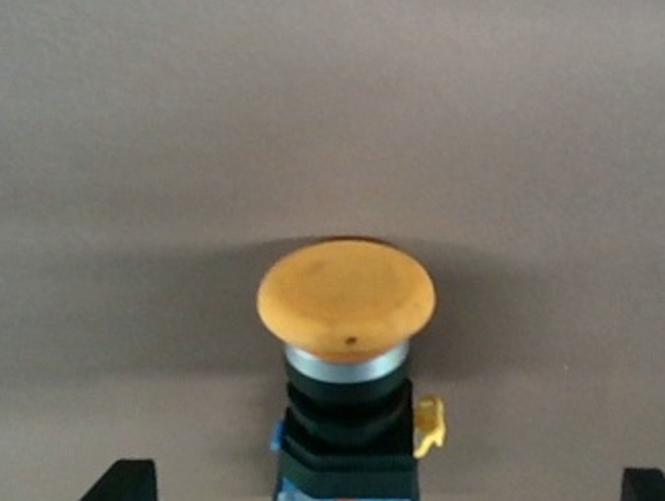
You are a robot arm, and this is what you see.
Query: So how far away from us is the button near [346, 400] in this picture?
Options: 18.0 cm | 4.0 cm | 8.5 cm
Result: 18.0 cm
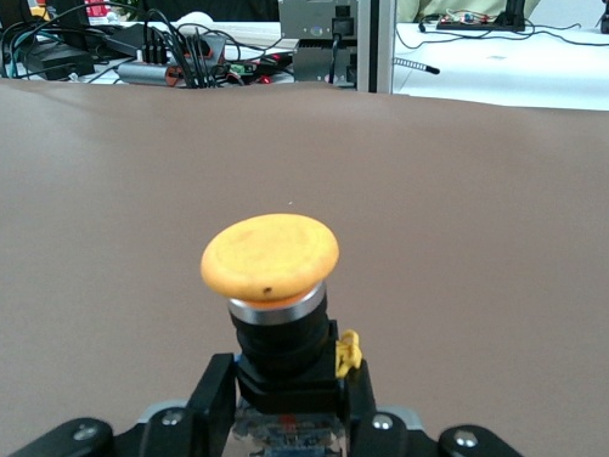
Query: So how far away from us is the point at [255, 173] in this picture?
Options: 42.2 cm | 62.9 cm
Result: 42.2 cm
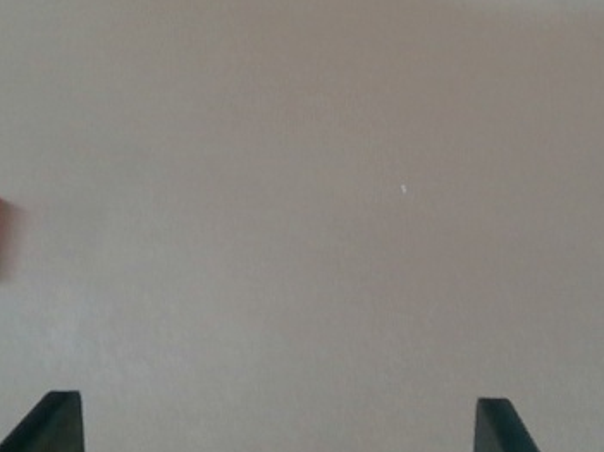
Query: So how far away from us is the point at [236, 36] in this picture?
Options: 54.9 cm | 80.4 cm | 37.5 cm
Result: 54.9 cm
